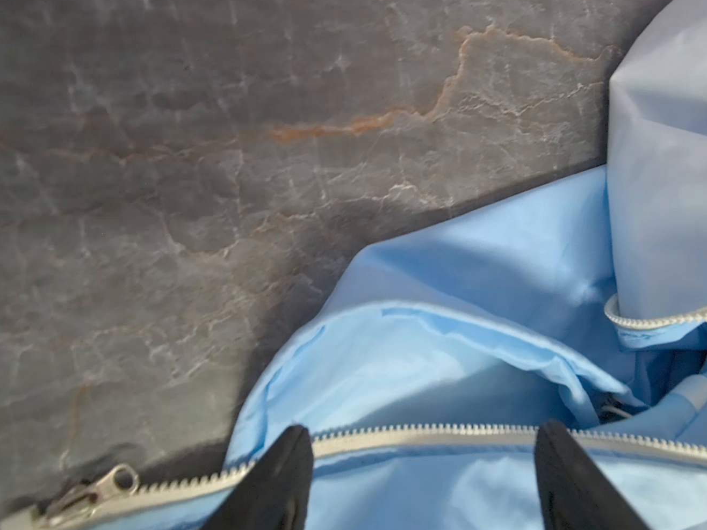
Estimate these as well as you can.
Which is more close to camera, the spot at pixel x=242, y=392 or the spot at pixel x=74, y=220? The spot at pixel x=74, y=220
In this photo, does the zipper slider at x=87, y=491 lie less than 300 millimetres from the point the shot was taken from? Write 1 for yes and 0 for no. 1
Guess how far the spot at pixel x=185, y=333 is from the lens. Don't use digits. One hundred fifty-nine millimetres
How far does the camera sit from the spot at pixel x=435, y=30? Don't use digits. One hundred sixty-two millimetres
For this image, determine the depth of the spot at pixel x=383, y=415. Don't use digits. One hundred eighty-one millimetres
